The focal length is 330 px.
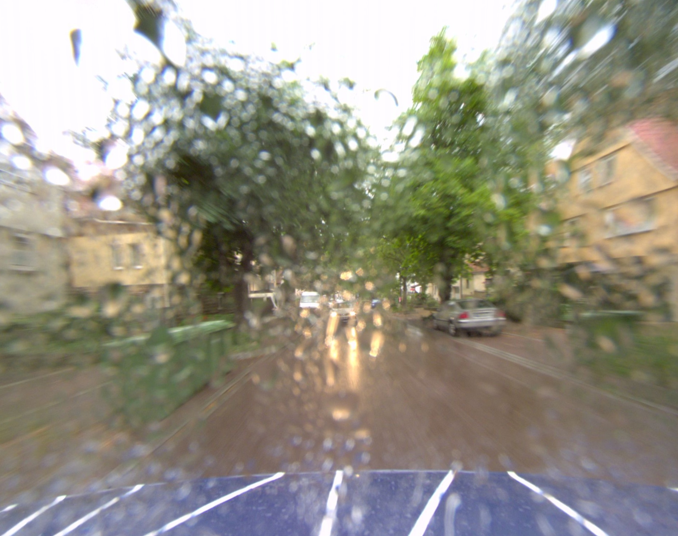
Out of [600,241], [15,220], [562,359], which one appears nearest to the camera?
[562,359]

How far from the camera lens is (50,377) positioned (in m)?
7.51

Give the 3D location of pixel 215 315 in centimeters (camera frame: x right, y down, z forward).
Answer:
(-795, 314, 2138)

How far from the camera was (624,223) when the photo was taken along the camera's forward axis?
15207 mm

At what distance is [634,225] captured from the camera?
14675 millimetres

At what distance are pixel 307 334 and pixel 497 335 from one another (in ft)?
27.8

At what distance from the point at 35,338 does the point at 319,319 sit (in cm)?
1878

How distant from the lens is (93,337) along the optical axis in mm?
10140

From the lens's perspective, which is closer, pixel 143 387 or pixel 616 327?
pixel 143 387

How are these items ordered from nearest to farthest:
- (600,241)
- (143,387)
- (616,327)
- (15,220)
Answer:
(143,387) < (616,327) < (15,220) < (600,241)

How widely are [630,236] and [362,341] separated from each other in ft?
41.4

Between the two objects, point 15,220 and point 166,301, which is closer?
point 15,220

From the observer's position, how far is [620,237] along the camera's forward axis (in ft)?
49.5

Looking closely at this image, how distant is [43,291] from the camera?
467 inches

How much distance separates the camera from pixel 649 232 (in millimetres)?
13712

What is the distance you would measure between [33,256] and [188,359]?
1070cm

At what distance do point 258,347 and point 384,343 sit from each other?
445 centimetres

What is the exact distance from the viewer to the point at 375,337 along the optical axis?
538 inches

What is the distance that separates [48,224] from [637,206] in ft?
76.6

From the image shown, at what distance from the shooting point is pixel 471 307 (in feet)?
39.1

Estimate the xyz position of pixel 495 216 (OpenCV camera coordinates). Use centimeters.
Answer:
(545, -175, 1186)

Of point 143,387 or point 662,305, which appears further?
point 662,305

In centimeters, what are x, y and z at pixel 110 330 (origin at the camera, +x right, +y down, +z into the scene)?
(-758, 212, 1100)
